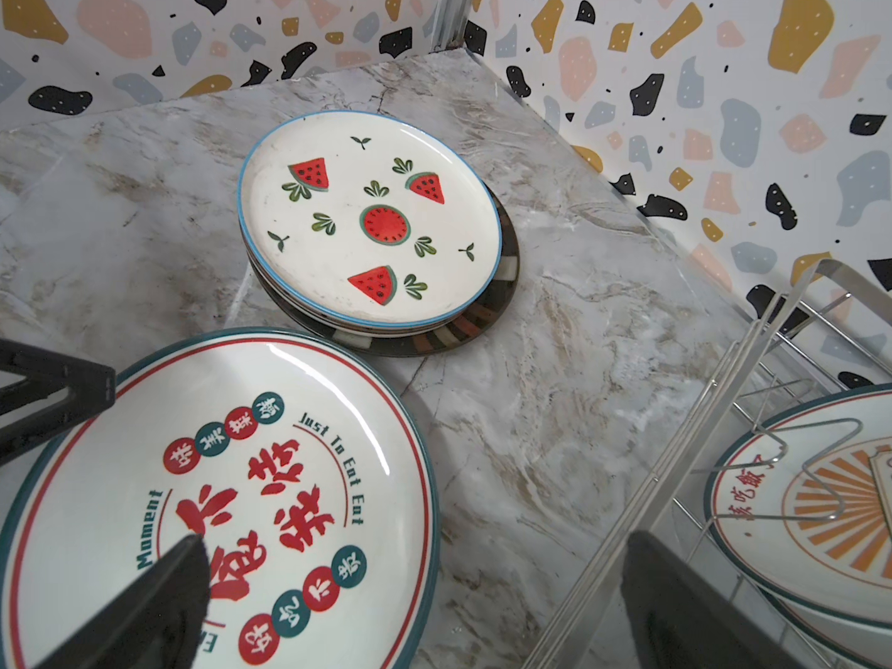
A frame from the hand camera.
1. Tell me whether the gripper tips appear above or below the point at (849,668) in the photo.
The gripper tips appear above the point at (849,668) in the photo.
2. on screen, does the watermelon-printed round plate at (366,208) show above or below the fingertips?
In the image, the watermelon-printed round plate at (366,208) is above the fingertips.
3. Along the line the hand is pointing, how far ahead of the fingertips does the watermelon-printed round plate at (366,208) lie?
10.9 inches ahead.
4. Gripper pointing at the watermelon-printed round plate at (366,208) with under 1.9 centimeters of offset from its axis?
No
